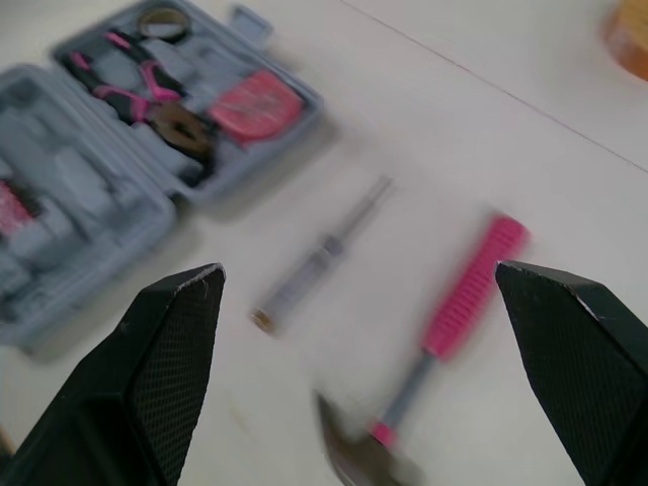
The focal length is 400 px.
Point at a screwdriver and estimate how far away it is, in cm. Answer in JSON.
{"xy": [291, 289], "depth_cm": 24.1}
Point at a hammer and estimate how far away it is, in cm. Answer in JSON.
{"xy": [360, 461], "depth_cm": 19.8}
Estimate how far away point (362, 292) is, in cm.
23.9
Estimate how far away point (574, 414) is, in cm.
7.1
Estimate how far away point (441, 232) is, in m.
0.257
